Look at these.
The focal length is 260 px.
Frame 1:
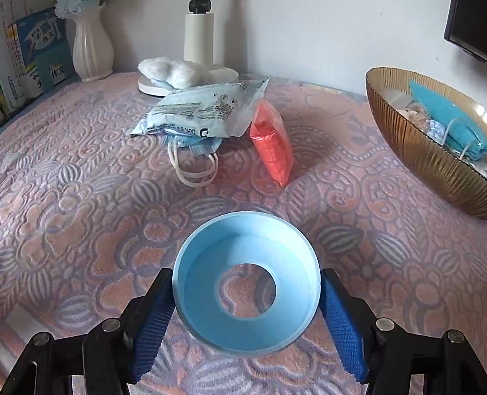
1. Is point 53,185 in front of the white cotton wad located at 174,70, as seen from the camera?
Yes
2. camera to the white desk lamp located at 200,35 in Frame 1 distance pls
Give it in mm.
342
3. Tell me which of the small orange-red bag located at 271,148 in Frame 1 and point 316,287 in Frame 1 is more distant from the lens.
small orange-red bag located at 271,148 in Frame 1
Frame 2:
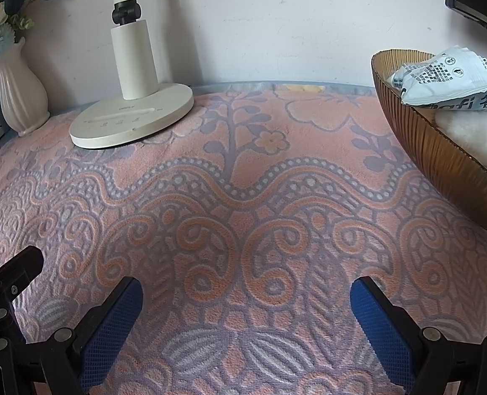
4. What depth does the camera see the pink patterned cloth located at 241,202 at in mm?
175
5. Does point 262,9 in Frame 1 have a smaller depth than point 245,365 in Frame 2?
No
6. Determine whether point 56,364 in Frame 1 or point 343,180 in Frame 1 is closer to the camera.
point 56,364 in Frame 1
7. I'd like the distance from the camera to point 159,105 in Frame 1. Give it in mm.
255
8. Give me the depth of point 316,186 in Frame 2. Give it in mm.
179
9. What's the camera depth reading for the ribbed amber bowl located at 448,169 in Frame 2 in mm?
112
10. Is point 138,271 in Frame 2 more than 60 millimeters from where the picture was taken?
Yes
